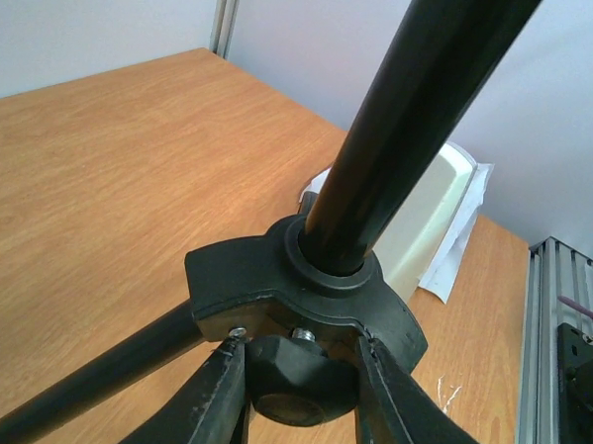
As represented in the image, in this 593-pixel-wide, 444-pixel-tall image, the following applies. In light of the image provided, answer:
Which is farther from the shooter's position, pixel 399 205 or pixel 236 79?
pixel 236 79

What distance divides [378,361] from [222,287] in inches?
1.65

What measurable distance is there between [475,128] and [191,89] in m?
0.47

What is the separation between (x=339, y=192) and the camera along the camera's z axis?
0.09 meters

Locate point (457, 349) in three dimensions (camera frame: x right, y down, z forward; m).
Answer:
(0.182, 0.144, 0.433)

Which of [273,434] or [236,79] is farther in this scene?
[236,79]

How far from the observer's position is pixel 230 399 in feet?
0.21

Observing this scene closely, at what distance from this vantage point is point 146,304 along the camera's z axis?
353mm

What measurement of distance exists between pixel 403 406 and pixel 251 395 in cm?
3.0

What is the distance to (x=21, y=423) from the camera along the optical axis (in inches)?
4.61

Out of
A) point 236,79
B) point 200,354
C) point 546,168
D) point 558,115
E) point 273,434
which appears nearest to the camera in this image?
point 273,434

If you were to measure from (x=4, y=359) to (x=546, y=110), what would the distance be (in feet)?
2.35

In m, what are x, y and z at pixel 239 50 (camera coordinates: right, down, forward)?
(-0.115, -0.344, 0.776)

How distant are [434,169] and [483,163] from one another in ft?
1.34

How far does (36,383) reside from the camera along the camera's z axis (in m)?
0.28

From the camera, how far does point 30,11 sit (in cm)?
45.1

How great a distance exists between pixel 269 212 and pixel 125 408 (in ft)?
0.89

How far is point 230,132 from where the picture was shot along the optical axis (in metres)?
0.58

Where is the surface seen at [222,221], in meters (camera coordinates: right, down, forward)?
(-0.087, -0.001, 0.454)

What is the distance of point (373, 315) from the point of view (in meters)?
0.10

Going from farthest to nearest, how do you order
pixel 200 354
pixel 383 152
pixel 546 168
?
pixel 546 168 → pixel 200 354 → pixel 383 152

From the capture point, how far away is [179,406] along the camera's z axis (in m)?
0.06
